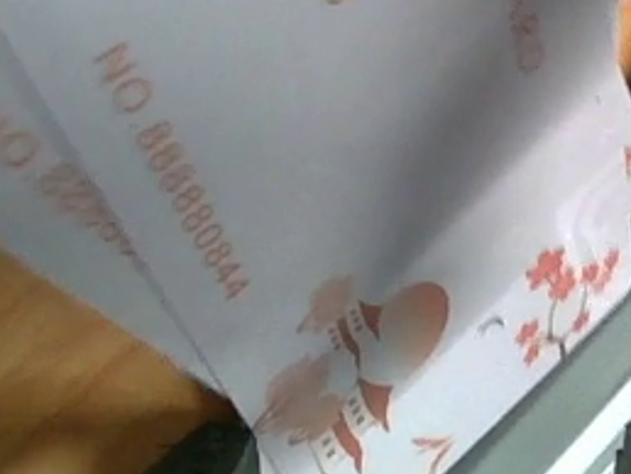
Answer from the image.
Is the spot at column 184, row 147 nearer to the camera than the spot at column 561, row 30, or the other way round?
Answer: the spot at column 184, row 147
Based on this photo, what's the distance between the spot at column 561, row 30 and the spot at column 187, row 45?
Answer: 4.4 centimetres
How far do you reckon the spot at column 184, row 147 is from the spot at column 394, row 350?
Answer: 3.8 centimetres
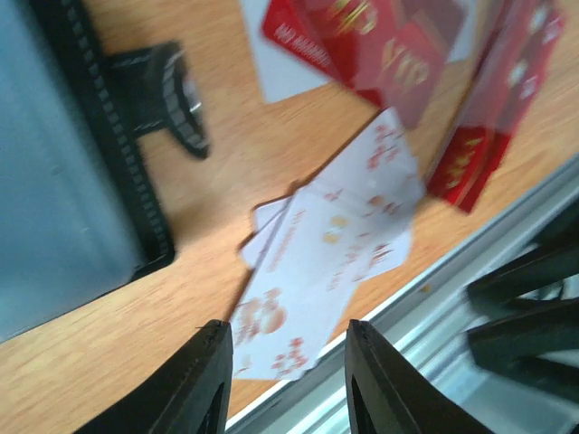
Is the spot at column 169, row 33 nearer to the camera than the spot at column 293, row 110, or the other way round?
Answer: the spot at column 169, row 33
Based on this photo, what's the distance between the spot at column 336, row 265 and the spot at column 498, row 90?
Answer: 12.5 centimetres
How far do you reckon the spot at column 271, row 216 is from the spot at column 102, row 108?
Answer: 6.6 centimetres
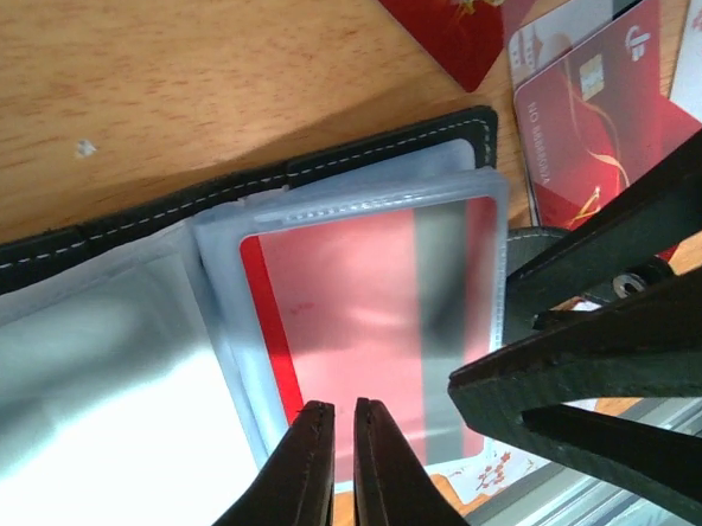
Is the spot at column 192, row 4 nearer to the camera than the spot at column 572, row 40, or the other way round?
Answer: the spot at column 192, row 4
Based on this photo, what's the distance between the spot at column 66, row 197 and the spot at column 586, row 186?
Answer: 14.5 centimetres
How far do you reckon the spot at column 572, row 40 is from the spot at column 192, row 4?
Answer: 9.9 centimetres
